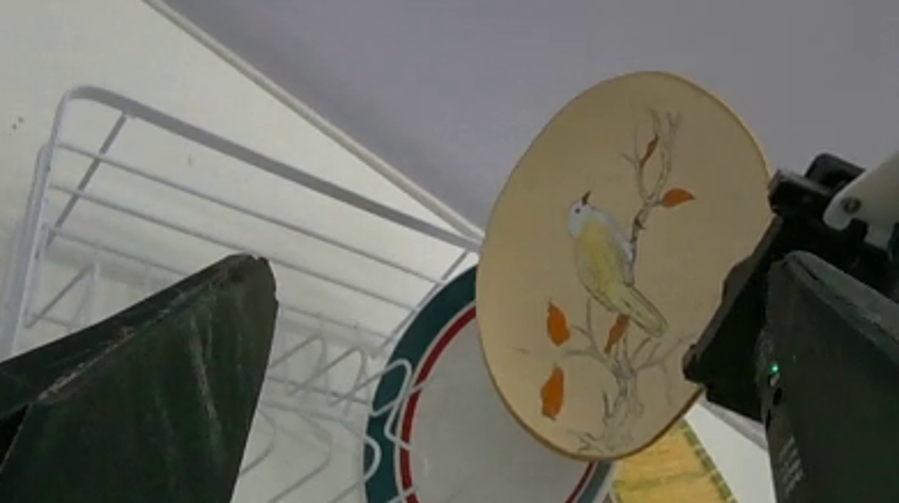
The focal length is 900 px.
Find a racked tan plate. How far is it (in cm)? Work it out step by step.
Position in the image: (624, 219)
Opposite edges: (539, 437), (686, 80)
Size in pixels = sqrt((686 - 539)^2 + (437 - 80)^2) = 386 px
True size: about 19.9 cm
Distance = focal length * true size / size in pixels = 900 * 19.9 / 386 = 46.4 cm
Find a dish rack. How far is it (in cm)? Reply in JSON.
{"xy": [143, 198], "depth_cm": 58.9}
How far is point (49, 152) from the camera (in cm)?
42.0
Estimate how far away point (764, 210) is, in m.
0.419
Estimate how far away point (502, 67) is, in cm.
78.1
